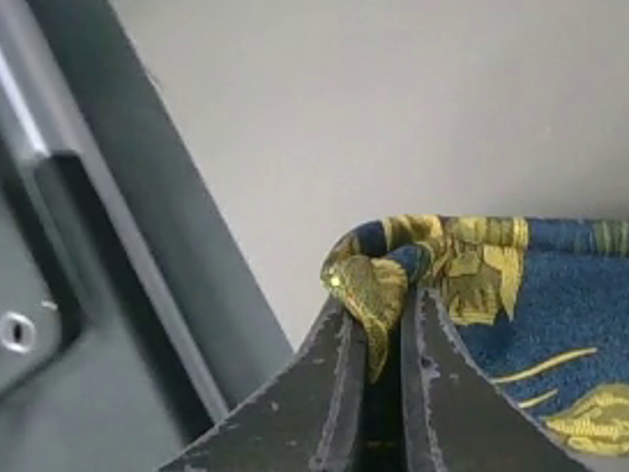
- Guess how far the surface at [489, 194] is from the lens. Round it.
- Its depth is about 7 in.
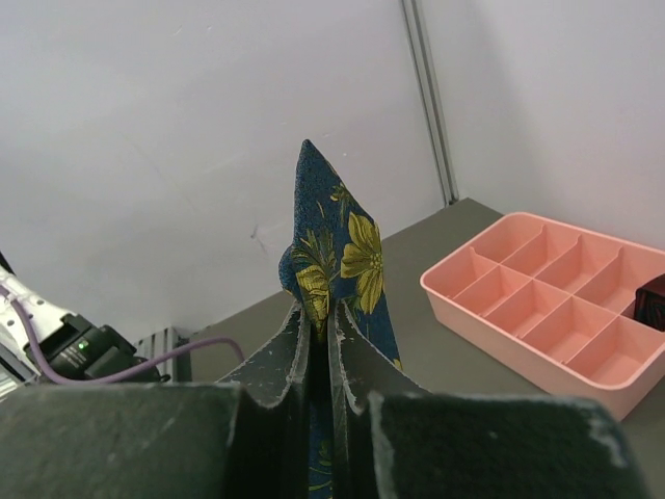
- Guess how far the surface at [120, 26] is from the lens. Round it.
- Its depth is about 26 in.
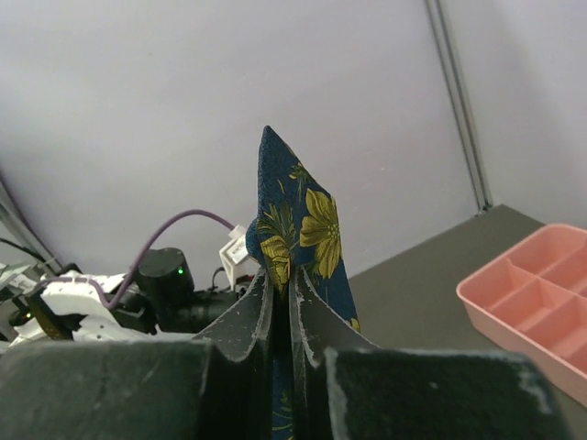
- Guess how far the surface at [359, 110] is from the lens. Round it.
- Its depth is about 32 in.
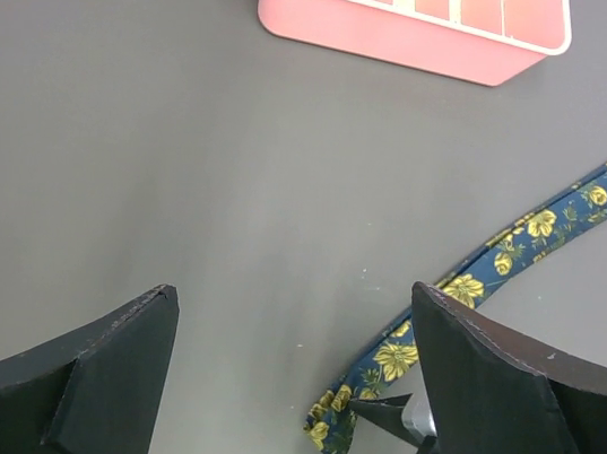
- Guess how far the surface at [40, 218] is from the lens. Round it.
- Its depth is about 14 in.
